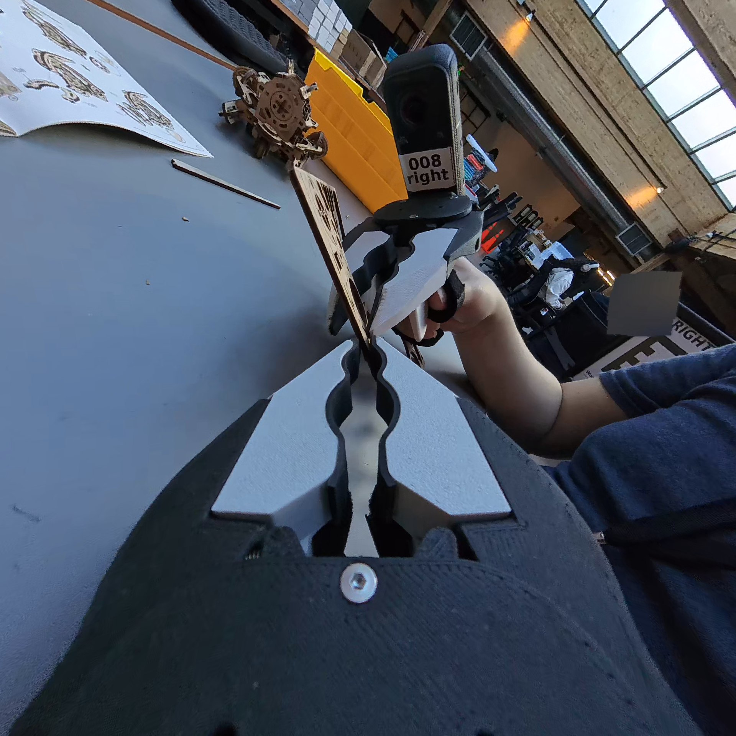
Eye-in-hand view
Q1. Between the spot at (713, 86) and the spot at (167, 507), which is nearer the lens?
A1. the spot at (167, 507)

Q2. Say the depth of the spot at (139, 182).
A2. 20.4 cm

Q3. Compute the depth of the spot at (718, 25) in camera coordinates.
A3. 264.9 cm

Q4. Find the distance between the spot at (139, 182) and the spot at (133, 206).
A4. 2.9 cm

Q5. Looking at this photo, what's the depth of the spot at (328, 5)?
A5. 238.7 cm

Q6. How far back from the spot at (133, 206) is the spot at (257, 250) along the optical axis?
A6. 5.8 cm

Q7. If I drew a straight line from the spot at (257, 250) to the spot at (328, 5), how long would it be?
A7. 346.0 cm

